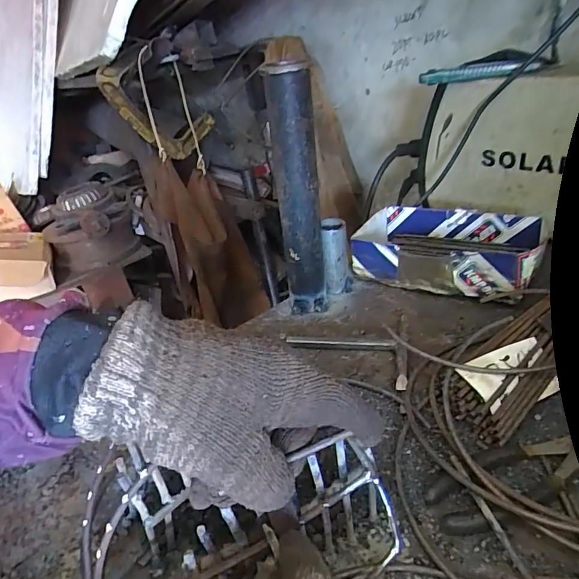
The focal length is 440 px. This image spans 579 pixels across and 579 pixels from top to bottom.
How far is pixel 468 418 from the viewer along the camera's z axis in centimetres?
40.0

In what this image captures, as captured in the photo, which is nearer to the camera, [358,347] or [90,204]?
[358,347]

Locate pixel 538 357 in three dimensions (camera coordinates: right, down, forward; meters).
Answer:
(0.241, 0.066, 0.426)

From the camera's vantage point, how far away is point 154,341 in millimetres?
209

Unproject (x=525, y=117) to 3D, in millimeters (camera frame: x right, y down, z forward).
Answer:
(331, -242, 617)

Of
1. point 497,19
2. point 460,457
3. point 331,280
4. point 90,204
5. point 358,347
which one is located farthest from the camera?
point 90,204

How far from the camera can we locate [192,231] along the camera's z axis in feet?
3.277

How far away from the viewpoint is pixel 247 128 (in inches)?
56.85

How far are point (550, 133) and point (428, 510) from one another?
528 millimetres

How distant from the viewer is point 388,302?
589mm

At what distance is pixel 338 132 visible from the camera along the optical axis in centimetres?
114.3

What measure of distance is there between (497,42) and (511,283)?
55.8cm

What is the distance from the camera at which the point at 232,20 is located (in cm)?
134.9

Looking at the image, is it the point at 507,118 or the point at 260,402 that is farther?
the point at 507,118

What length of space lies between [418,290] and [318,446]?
0.381 meters

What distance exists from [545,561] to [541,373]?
6.61 inches

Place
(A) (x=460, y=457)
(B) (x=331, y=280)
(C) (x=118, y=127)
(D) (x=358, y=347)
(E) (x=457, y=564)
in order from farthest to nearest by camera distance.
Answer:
(C) (x=118, y=127) > (B) (x=331, y=280) > (D) (x=358, y=347) > (A) (x=460, y=457) > (E) (x=457, y=564)

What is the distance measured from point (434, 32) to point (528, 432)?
0.850 metres

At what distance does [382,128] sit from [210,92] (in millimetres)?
549

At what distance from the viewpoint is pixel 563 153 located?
0.599 metres

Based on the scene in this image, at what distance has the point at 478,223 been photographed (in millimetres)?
643

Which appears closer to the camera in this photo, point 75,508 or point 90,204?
point 75,508

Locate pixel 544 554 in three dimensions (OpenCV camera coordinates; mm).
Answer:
(177, 184, 306)
